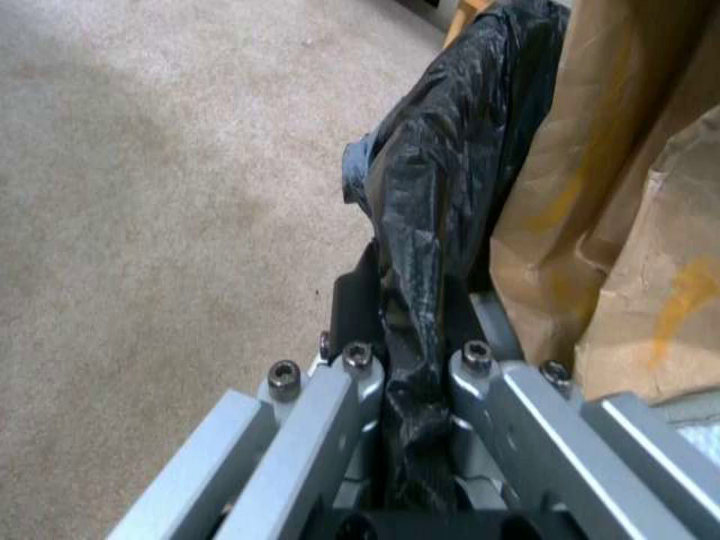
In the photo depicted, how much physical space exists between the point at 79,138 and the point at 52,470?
0.401 metres

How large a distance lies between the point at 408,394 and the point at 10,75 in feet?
2.681

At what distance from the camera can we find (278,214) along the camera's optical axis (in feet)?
1.999

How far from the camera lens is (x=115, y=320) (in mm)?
441

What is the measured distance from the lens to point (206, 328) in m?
0.470

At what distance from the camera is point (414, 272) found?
0.357 feet

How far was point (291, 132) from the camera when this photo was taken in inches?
28.99

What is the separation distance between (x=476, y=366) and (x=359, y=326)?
3.5cm

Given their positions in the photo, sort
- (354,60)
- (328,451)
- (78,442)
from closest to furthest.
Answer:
(328,451) → (78,442) → (354,60)

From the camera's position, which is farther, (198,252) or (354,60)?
(354,60)

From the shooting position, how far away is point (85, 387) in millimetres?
394

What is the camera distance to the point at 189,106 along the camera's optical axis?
68.6 cm

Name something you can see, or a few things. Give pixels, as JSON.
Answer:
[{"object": "paper bag", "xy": [615, 225]}, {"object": "black liner", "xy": [442, 165]}]

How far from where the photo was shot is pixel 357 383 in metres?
0.093

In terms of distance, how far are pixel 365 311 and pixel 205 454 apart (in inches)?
2.22

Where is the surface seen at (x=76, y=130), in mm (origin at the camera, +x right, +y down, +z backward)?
(-452, -167, -575)

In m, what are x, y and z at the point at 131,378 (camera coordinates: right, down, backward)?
(-0.260, 0.092, -0.412)

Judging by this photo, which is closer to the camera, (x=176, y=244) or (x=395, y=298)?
(x=395, y=298)
